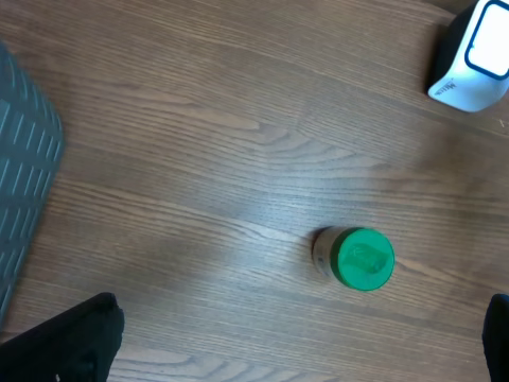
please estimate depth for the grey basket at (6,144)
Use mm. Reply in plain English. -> Looks like 236 mm.
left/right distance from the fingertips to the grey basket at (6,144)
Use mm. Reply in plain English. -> From here, 196 mm to the left.
